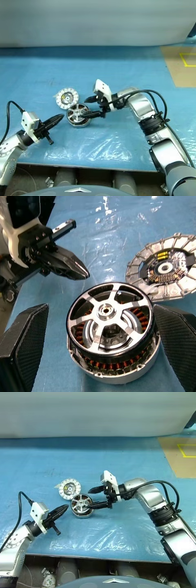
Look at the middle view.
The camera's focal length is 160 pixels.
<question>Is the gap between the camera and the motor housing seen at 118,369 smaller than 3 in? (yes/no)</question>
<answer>No</answer>
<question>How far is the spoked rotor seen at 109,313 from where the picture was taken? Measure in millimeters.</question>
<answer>~160 mm</answer>
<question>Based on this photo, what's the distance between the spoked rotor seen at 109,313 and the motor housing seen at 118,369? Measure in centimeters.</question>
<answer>~5.1 cm</answer>
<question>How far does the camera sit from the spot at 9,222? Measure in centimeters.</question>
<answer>~17.7 cm</answer>
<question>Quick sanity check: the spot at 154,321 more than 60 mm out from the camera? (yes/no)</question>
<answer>Yes</answer>
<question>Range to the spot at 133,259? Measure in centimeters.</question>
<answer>~21.5 cm</answer>
